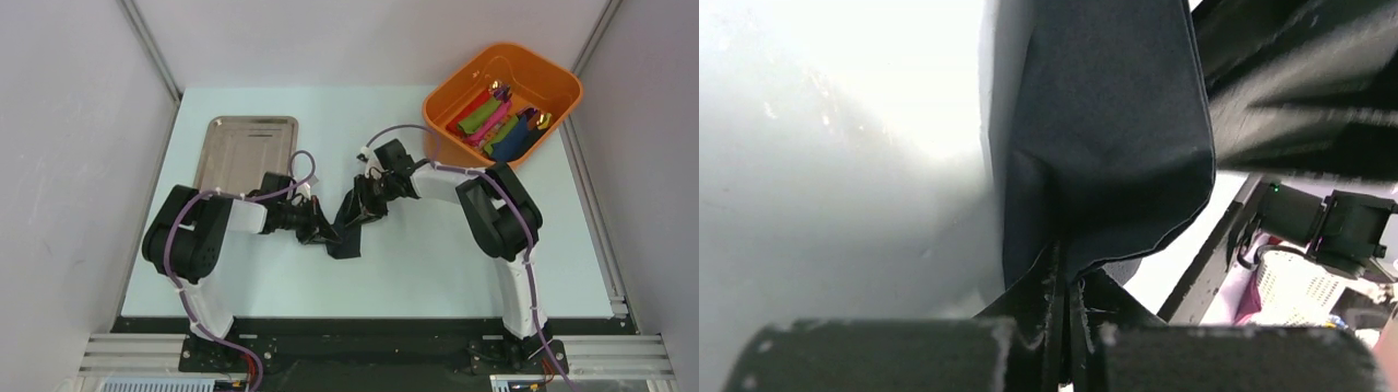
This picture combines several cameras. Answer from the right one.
how far from the paper napkin at (x=1102, y=115) are the gripper tips right now
Use centimetres. Answer in JSON. -> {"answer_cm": 5.3}
